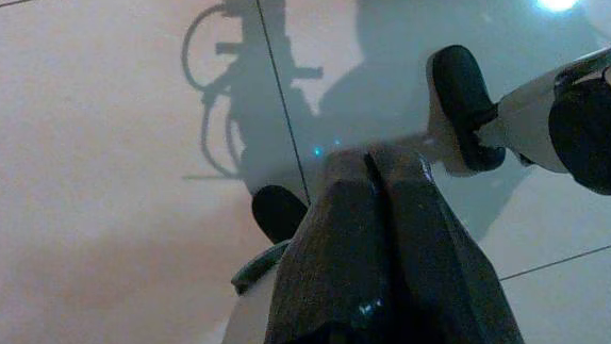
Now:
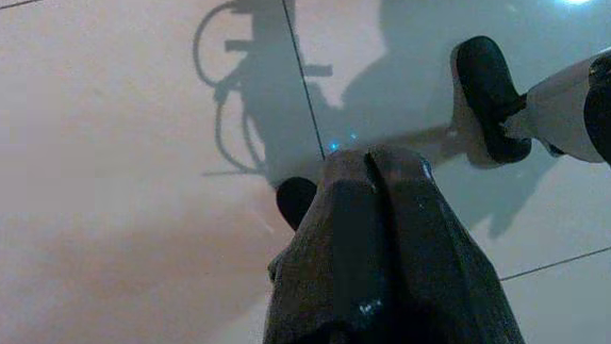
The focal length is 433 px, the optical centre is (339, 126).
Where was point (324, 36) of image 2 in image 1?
[301, 44]
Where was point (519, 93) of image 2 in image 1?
[493, 102]
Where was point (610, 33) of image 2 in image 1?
[582, 43]
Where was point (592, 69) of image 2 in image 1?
[557, 81]
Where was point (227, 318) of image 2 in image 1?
[202, 329]
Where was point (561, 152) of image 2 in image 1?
[530, 162]
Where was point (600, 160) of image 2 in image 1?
[565, 171]
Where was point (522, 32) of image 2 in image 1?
[497, 41]
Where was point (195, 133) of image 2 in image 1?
[170, 141]
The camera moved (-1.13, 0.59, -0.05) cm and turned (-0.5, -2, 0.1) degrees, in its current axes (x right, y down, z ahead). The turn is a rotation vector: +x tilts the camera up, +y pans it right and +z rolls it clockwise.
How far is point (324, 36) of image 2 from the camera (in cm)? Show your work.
Same point in image 1: (301, 44)
Lens distortion: small
With the camera's turn undone = (301, 44) rotated by (0.5, 2, -0.1) degrees = (316, 40)
Shift in x = 316 - 324 = -8 px, too small to triangulate
Estimated depth: about 61.4 cm
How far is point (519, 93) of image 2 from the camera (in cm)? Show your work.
Same point in image 1: (493, 102)
Lens distortion: small
With the camera's turn undone = (493, 102) rotated by (0.5, 2, -0.1) degrees = (510, 98)
Shift in x = 510 - 519 = -9 px, too small to triangulate
Estimated depth: about 65.3 cm
